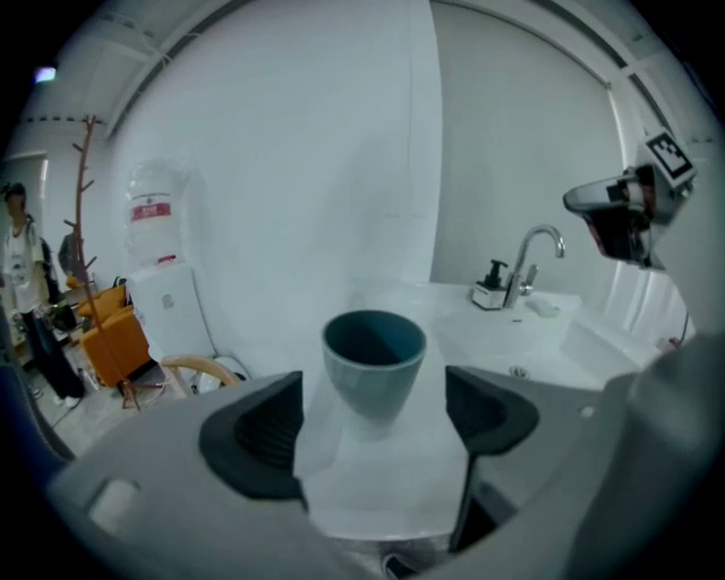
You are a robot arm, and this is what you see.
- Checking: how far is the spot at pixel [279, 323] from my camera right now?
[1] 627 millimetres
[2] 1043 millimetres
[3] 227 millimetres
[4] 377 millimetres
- 1
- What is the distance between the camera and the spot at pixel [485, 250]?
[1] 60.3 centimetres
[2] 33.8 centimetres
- 1
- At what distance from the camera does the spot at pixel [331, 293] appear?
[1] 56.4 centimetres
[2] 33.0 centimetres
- 1
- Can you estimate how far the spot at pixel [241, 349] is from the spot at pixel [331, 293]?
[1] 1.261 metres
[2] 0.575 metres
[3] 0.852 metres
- 2
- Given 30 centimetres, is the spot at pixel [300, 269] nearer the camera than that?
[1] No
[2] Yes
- 1
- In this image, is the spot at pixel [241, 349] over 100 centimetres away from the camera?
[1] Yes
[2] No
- 2
